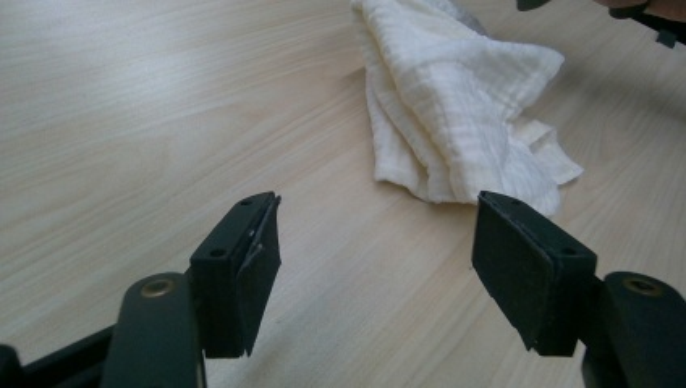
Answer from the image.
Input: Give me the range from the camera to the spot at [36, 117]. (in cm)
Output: 18.2
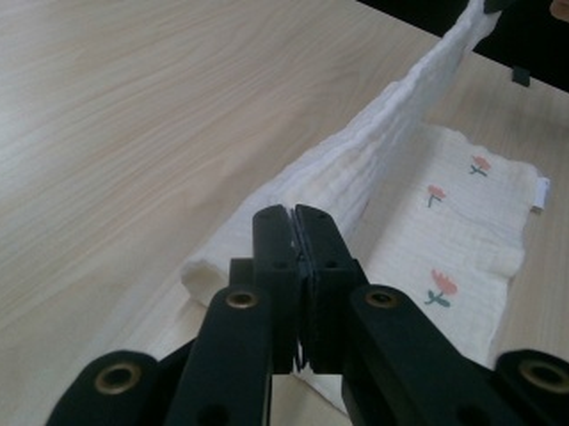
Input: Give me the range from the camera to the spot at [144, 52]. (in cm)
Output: 33.9
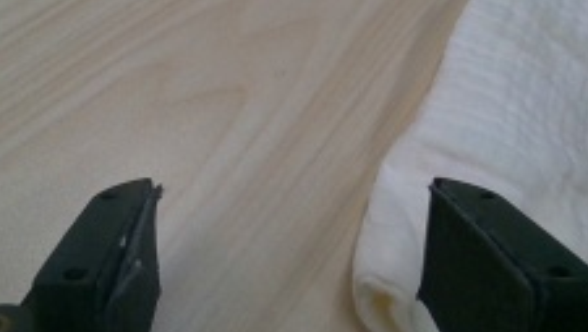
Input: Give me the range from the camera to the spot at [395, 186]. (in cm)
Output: 14.8
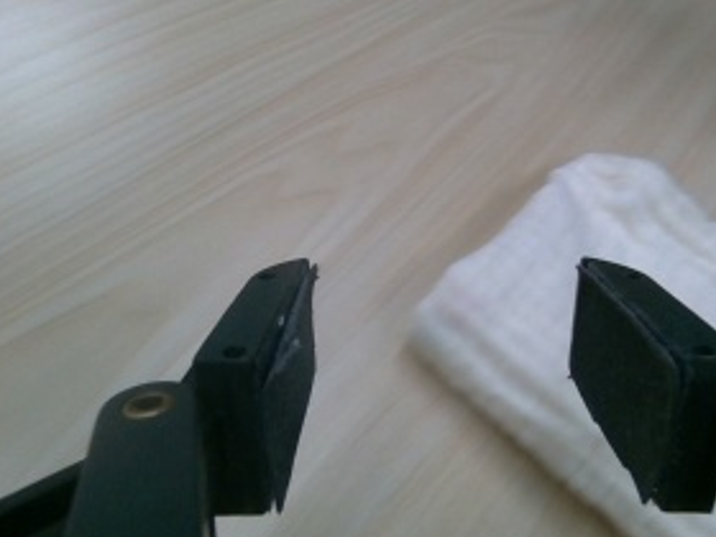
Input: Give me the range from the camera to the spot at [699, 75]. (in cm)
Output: 31.7
